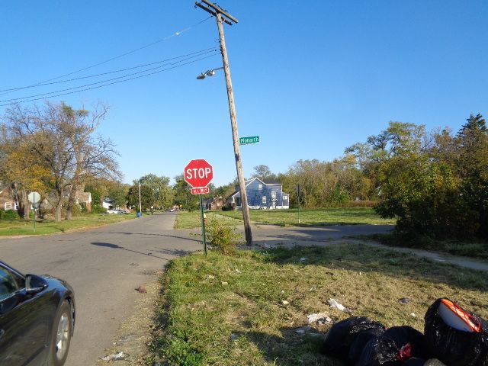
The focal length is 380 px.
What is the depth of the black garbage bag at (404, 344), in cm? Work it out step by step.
Edge pixels: (384, 334), (423, 335)
Actual span: about 33.7 cm
Apparent span = sqrt((423 - 384)^2 + (335 - 334)^2) = 39 px
Depth = focal length * actual span / apparent span = 380 * 33.7 / 39 = 328.4 cm
